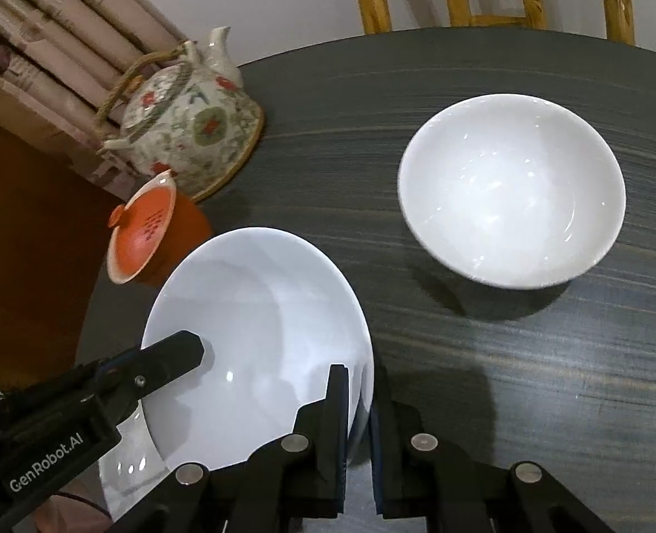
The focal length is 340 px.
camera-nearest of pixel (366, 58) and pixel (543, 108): pixel (543, 108)
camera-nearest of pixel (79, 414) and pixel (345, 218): pixel (79, 414)
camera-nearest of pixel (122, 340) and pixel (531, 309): pixel (531, 309)
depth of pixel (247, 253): 14.2 centimeters
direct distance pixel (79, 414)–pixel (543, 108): 24.4 centimeters
